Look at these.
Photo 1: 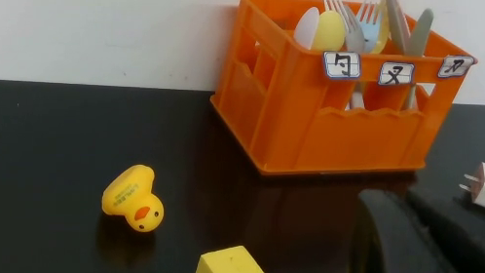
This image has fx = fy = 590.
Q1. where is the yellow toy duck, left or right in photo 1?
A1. left

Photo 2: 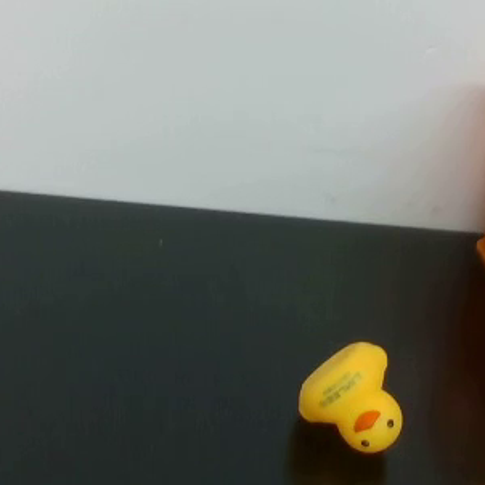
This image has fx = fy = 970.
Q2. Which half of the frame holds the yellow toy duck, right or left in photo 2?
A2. right

